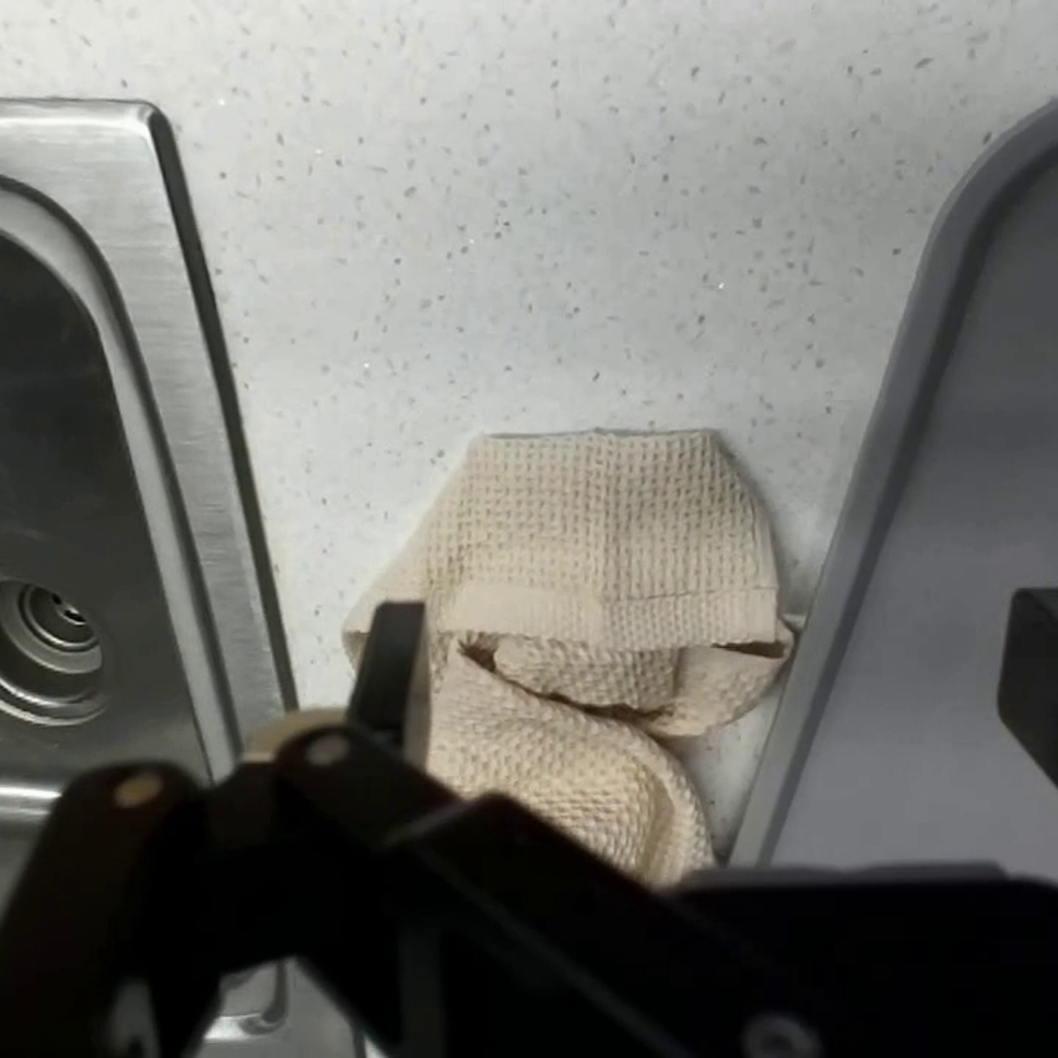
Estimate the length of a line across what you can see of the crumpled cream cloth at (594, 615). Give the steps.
Physical span ~ 14.1 cm
Endpoints: (414, 530), (765, 697)
Span in pixels = sqrt((765 - 414)**2 + (697 - 530)**2) = 389 px
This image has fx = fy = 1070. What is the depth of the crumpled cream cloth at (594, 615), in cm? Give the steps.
Depth = focal length * physical span / span in pixels = 1070 * 14.1 / 389 = 38.8 cm
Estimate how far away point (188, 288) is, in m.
0.369
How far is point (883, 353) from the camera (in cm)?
34.6
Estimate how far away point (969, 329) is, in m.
0.334
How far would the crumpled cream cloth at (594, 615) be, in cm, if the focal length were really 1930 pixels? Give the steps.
Depth = focal length * physical span / span in pixels = 1930 * 14.1 / 389 = 70.0 cm
